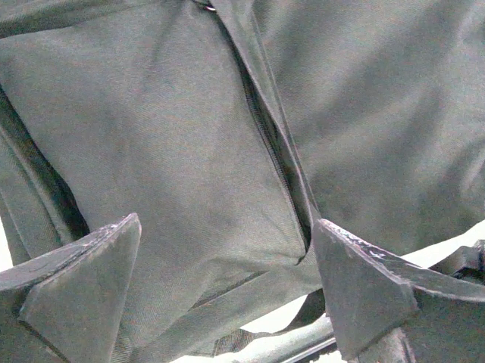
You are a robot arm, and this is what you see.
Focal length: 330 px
### Is the zipper at <270, 147> located on the left relative to the gripper in this image? Answer yes or no.
No.

### Advance the TCP 5 inches along its approach direction: would it remain short of the zipper at <270, 147>? Answer yes or no.
No.

